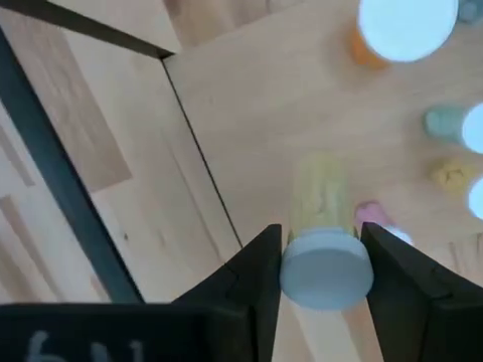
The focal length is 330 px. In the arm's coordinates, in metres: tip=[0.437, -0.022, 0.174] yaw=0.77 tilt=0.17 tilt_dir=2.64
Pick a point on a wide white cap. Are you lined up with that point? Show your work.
Wide white cap: pixel (327, 270)
Where the gripper would land: (318, 238)
Gap right in the image: about 0.001 m
Gap up in the image: about 0.000 m
Image right, in the arm's axes = (cos(yaw), sin(yaw)) = (cos(0.77), sin(0.77)) = (0.718, 0.696)
Image up, in the arm's axes = (-sin(yaw), cos(yaw)) = (-0.696, 0.718)
Move = gap right * image right + gap up * image up = 0.001 * (0.718, 0.696) + 0.000 * (-0.696, 0.718) = (0.001, 0.001) m
Goal = tip + move = (0.437, -0.022) + (0.001, 0.001) = (0.438, -0.021) m
Distance to move = sqrt(0.001^2 + 0.001^2) = 0.001 m
Lined up (within 0.02 m)? 0.001 < 0.02, so yes
